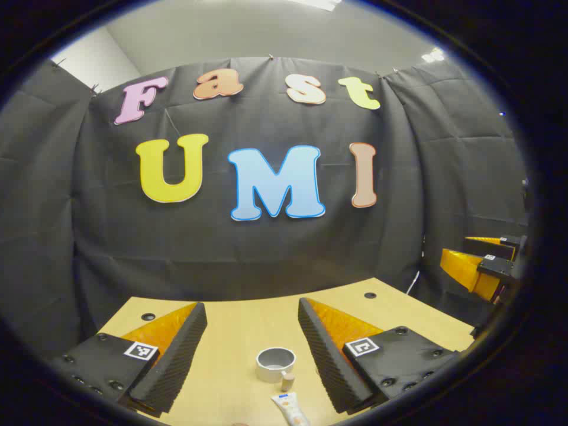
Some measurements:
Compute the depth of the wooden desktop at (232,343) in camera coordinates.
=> 42.1 cm
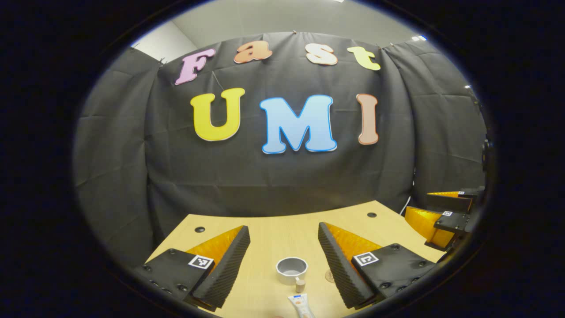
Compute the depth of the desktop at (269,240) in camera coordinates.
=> 50.7 cm
